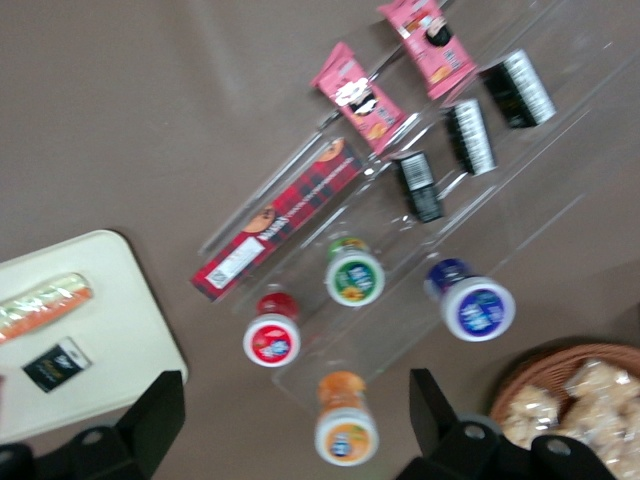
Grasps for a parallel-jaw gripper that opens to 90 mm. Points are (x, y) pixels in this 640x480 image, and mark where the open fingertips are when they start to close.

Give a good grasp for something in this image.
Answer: [[239, 323], [309, 337]]

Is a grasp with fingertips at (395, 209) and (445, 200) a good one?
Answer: Yes

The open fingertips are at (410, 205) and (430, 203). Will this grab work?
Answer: No

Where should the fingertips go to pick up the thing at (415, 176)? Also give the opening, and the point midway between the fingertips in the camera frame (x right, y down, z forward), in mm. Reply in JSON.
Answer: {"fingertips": [[391, 194], [436, 176]], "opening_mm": 52, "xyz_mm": [97, -60, 418]}

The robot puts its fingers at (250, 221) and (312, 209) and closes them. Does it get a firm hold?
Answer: No

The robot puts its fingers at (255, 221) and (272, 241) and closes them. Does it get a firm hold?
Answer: No

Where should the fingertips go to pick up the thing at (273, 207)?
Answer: [[257, 199], [295, 239]]

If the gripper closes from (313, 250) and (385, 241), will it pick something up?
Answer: No

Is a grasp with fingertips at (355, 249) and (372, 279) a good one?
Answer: No

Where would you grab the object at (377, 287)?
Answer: [[317, 280], [387, 260]]

